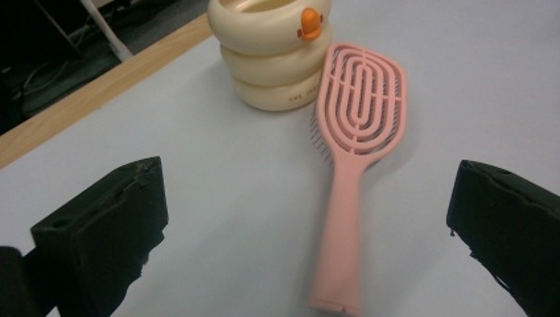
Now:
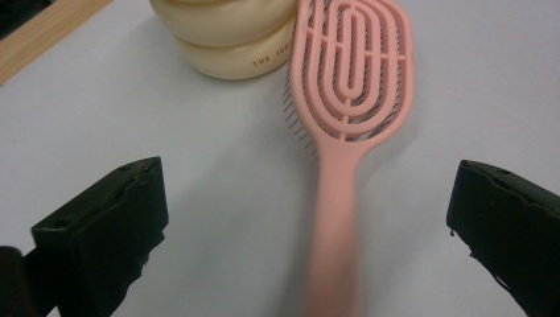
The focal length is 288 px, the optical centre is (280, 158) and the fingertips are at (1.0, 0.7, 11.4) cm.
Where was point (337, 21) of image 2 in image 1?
[352, 72]
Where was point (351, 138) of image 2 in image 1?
[359, 152]
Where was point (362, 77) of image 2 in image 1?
[368, 110]
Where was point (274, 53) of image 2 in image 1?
[305, 92]
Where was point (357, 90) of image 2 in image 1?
[364, 119]
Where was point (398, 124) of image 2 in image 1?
[394, 144]
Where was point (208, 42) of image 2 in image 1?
[258, 82]
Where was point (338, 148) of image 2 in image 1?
[349, 159]
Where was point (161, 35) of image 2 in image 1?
[222, 76]
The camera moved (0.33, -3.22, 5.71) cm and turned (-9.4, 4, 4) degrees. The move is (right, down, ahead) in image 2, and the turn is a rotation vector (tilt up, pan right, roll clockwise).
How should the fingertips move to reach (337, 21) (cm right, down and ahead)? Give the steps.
In image 1: (352, 72)
Lens distortion: small
Corrected for the turn = (352, 72) rotated by (9.4, -4, -4) degrees = (327, 15)
Parallax in x = 327 - 337 = -10 px
Pixels from centre = 327 - 280 = 47 px
Depth = (focal length * move right - pixels from centre * move ahead) / parallax = (288 * 0.33 - 47 * 5.71) / (-10) = (95.04 - 268.37) / (-10) = -173.33 / (-10) = 17.3 cm
Right of the camera = (x - centre x) * depth / focal length = (337 - 280) * 17.3 / 288 = 3.4 cm
Down from the camera = (y - centre y) * depth / focal length = (21 - 158) * 17.3 / 288 = -8.2 cm
From the fingertips = (right, down, depth) - fingertips = (3.4, -8.2, 17.3) - (1.0, 0.7, 11.4) = (2.4, -8.9, 5.9) cm
Between the fingers? no
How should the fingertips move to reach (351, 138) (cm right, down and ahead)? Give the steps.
In image 1: (359, 152)
Lens distortion: small
Corrected for the turn = (359, 152) rotated by (9.4, -4, -4) degrees = (337, 100)
Parallax in y = 100 - 138 = -38 px
Pixels from centre = 100 - 158 = -58 px
Depth = (focal length * move down - pixels from centre * move ahead) / parallax = (288 * (-3.22) - (-58) * 5.71) / (-38) = (-927.36 - (-331.18)) / (-38) = -596.18 / (-38) = 15.7 cm
Right of the camera = (x - centre x) * depth / focal length = (351 - 280) * 15.7 / 288 = 3.9 cm
Down from the camera = (y - centre y) * depth / focal length = (138 - 158) * 15.7 / 288 = -1.1 cm
From the fingertips = (right, down, depth) - fingertips = (3.9, -1.1, 15.7) - (1.0, 0.7, 11.4) = (2.9, -1.8, 4.3) cm
Between the fingers? no
